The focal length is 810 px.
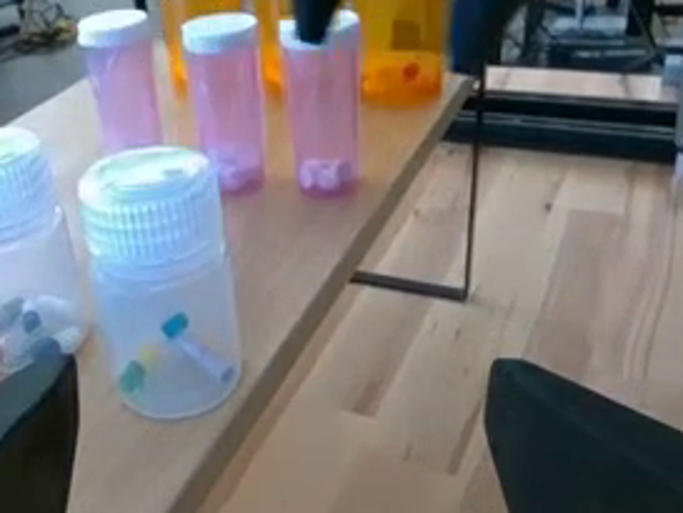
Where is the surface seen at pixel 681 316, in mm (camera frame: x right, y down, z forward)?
(184, 33, 474)

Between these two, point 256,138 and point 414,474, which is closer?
point 256,138

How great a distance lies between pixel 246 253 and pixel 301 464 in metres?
0.15

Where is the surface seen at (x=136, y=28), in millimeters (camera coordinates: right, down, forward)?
(-76, -84, 291)

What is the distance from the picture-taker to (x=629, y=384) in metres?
0.43

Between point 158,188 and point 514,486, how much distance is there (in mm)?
104

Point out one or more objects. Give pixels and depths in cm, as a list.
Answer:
- shelf [351, 183]: 29.9 cm
- medicine bottles [163, 276]: 18.2 cm

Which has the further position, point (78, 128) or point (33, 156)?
point (78, 128)

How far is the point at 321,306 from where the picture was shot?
0.25 m

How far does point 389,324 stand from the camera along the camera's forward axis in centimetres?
47.2

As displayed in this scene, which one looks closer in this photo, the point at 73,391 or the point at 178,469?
the point at 73,391

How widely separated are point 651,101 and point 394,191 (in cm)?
46.2

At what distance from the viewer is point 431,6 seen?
13.96 inches

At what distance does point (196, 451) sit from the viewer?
18.8cm

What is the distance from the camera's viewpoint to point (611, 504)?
8.5cm

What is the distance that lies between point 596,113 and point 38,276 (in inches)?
22.62

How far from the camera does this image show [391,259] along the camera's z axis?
0.54m

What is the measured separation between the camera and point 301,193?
29.8 cm
